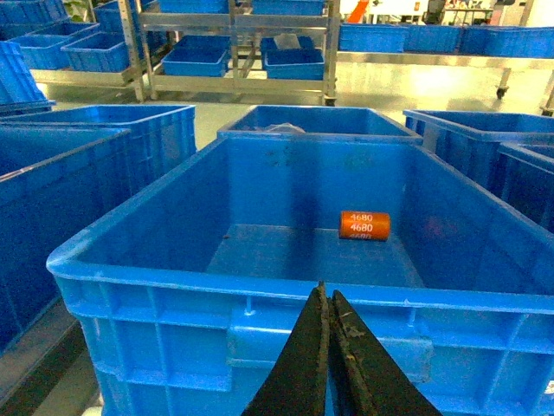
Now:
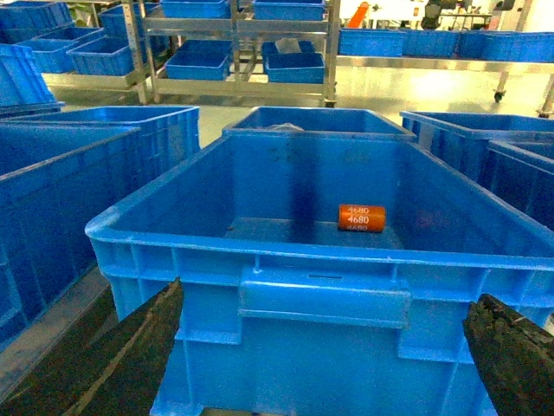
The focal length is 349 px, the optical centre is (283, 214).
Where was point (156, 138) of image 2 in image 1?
[148, 139]
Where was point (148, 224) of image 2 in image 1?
[128, 246]
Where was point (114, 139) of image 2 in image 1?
[101, 142]
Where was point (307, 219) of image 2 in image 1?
[307, 226]
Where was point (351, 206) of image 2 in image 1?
[353, 213]
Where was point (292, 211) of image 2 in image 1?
[290, 217]
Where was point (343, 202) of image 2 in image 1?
[345, 208]
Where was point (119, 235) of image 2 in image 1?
[86, 270]
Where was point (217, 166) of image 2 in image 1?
[211, 173]
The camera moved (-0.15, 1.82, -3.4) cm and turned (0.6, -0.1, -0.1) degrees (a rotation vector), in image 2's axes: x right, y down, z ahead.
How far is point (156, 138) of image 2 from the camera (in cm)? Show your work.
In image 1: (148, 139)
Lens distortion: small
Without the rotation = (148, 139) rotated by (-0.6, 0.1, 0.1) degrees = (149, 143)
Disparity in x = 149 - 156 = -7 px, too small to triangulate
Depth ≈ 74.5 cm
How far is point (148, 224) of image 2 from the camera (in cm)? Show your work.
In image 1: (128, 246)
Lens distortion: small
Without the rotation = (128, 246) rotated by (-0.6, 0.1, 0.1) degrees = (129, 249)
Disparity in y = 249 - 224 = 25 px
Pixels from centre = 249 - 214 = 35 px
Depth = (focal length × move down - pixels from centre × move ahead) / disparity = (349 × 1.82 - 35 × (-3.4)) / 25 = (635.18 - (-119)) / 25 = 754.18 / 25 = 30.2 cm
